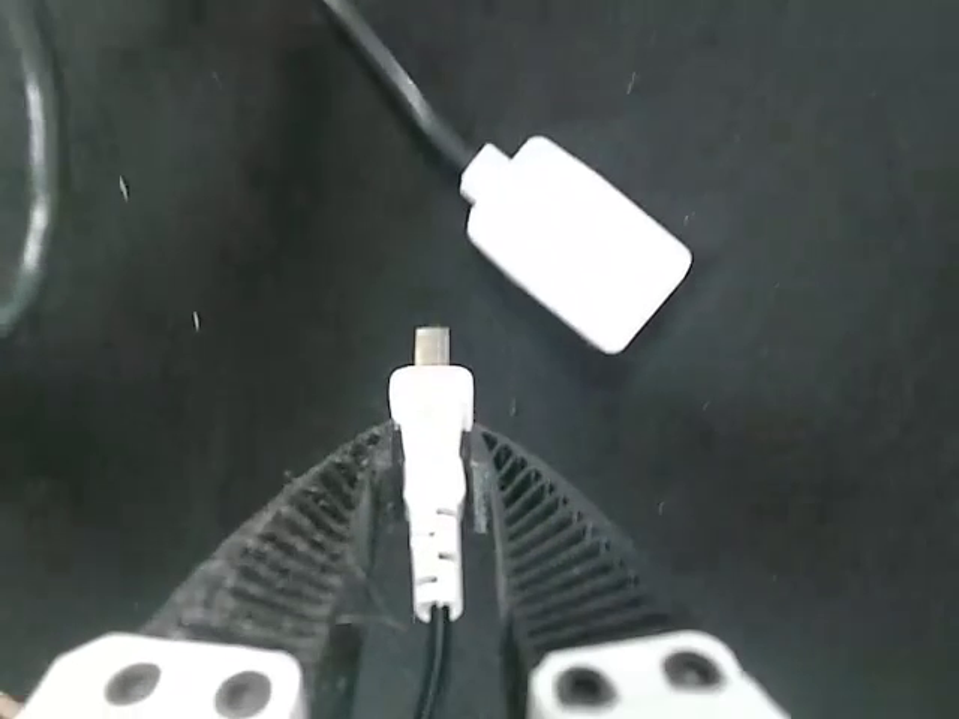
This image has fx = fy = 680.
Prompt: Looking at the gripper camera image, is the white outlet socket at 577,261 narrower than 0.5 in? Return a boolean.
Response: false

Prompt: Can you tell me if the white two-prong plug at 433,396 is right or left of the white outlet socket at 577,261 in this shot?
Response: left

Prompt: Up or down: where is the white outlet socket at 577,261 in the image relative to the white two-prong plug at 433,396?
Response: up

